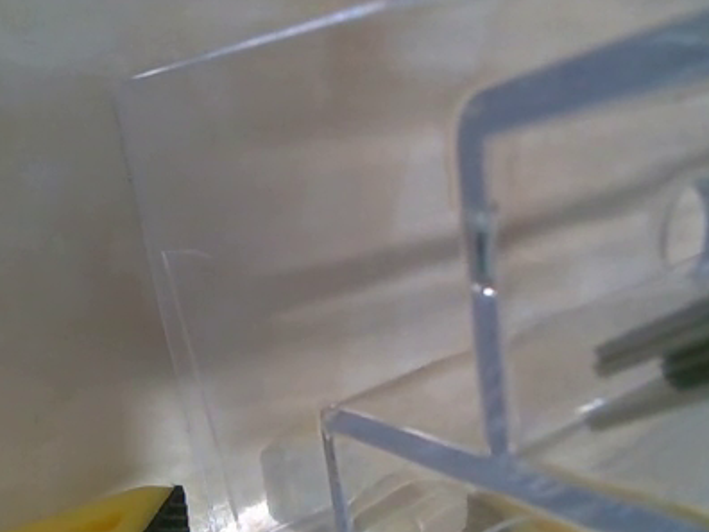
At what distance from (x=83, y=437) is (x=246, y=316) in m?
0.03

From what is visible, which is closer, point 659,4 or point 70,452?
point 70,452

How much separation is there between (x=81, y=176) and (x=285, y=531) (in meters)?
0.07

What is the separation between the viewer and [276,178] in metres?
0.10

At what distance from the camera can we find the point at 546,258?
0.14 metres

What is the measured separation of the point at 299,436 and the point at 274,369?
1.2 centimetres

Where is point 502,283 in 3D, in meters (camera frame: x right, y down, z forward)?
(0.027, 0.003, 0.130)

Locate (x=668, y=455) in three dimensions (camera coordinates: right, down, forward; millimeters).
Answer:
(73, 44, 166)

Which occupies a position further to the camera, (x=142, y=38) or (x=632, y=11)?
(x=632, y=11)

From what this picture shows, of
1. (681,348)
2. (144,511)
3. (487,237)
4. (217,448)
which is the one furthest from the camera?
(681,348)

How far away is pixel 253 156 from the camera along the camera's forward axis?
0.10 m

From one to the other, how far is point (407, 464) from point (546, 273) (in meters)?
0.04

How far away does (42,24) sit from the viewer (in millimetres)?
84

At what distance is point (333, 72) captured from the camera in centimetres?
10.6

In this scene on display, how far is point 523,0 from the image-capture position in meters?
0.12

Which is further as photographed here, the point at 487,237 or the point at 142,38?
the point at 487,237

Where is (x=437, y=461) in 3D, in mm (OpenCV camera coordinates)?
(15, 35, 127)

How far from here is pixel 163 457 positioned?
10.1 centimetres

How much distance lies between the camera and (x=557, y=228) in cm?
13.5

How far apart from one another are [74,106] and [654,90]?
11.1 centimetres

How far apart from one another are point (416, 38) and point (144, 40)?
1.74 inches

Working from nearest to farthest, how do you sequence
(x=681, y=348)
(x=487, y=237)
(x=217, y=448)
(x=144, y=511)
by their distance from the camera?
(x=144, y=511)
(x=217, y=448)
(x=487, y=237)
(x=681, y=348)

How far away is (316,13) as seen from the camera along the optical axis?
10.3 cm
